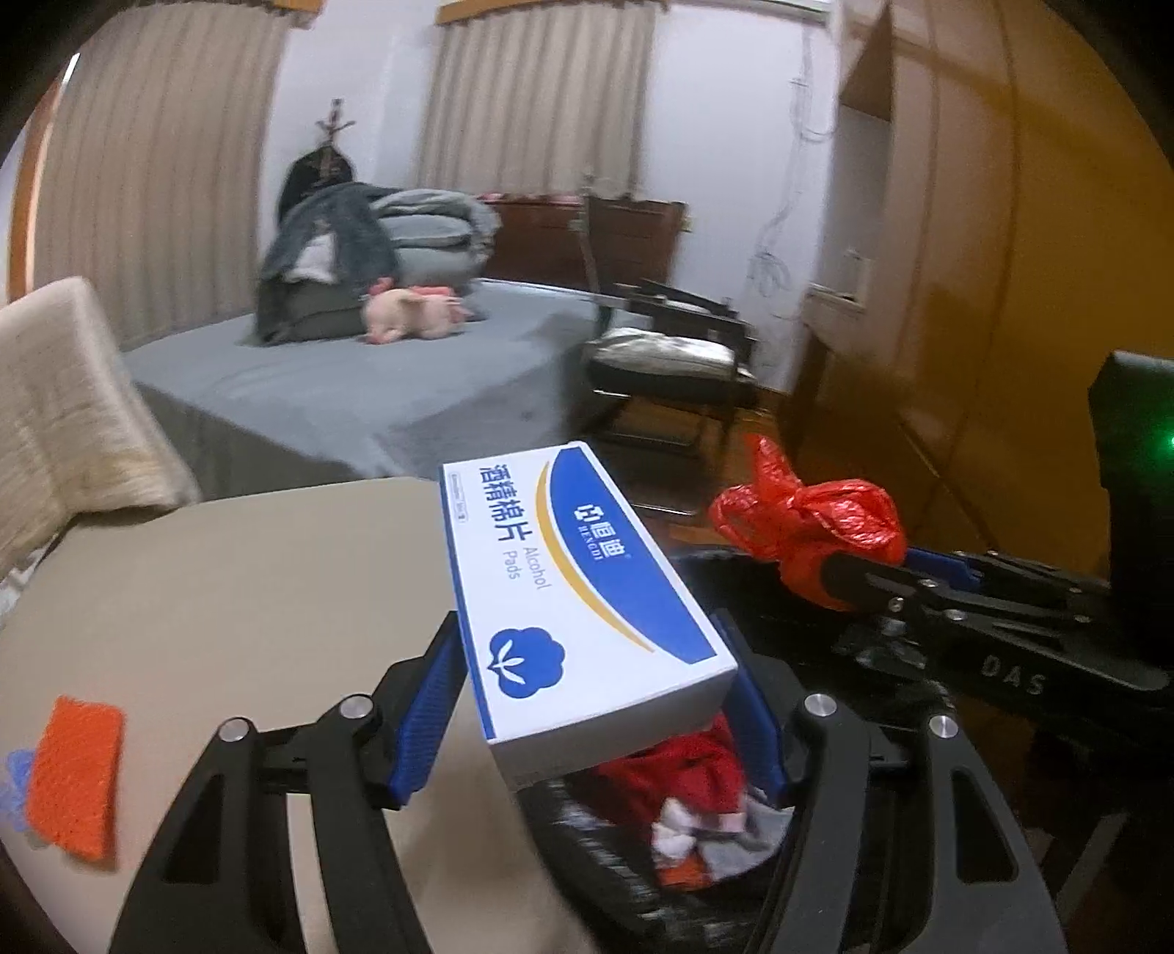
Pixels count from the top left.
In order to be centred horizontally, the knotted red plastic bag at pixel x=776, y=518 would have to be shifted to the left.
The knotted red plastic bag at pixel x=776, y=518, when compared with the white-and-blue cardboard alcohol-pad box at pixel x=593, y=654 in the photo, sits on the right.
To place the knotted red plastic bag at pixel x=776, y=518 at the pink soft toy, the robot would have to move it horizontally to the left in the image.
